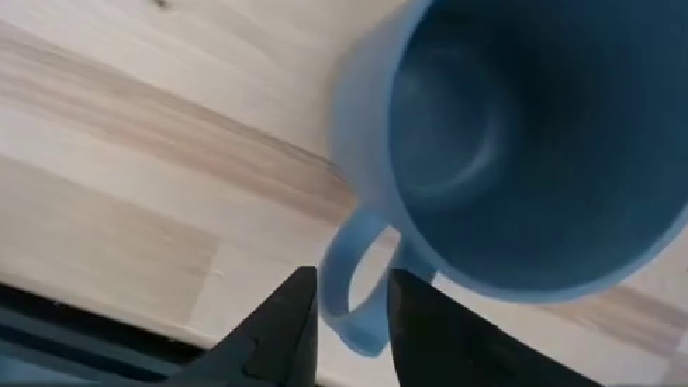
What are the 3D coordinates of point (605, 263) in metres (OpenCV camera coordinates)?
(0.068, 0.018, 0.123)

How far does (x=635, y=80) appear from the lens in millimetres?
132

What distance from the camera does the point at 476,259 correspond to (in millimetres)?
133

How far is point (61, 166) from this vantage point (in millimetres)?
172

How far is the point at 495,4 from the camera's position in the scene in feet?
0.510

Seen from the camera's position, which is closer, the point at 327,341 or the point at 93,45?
the point at 93,45

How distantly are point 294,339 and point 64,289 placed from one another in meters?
0.156

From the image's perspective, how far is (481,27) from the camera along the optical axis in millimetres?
174

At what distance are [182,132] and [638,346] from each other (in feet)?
0.797

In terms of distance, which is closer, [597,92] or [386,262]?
[597,92]

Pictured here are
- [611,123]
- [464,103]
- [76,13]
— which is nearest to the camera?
[611,123]

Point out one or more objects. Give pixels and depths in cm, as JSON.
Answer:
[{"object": "dark grey-blue mug", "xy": [539, 121], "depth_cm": 18.2}]

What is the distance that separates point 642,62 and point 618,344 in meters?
0.165

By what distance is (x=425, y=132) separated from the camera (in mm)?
197

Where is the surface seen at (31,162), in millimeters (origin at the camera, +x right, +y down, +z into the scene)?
(-121, -12, 169)

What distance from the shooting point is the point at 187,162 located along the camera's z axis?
0.181 meters

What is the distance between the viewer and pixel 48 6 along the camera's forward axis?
0.532 feet

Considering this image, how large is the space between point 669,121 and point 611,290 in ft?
0.433
